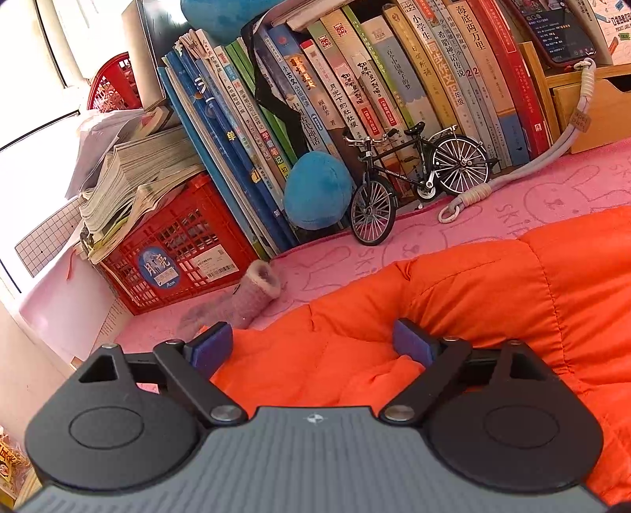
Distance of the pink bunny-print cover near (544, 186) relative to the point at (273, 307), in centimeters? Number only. 27.9
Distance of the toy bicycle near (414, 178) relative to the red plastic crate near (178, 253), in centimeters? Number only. 32.0
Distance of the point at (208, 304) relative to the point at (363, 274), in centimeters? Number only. 18.6
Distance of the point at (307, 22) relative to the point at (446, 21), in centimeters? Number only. 14.1
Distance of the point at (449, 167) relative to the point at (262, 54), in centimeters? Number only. 22.6
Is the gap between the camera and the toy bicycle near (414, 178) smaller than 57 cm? Yep.
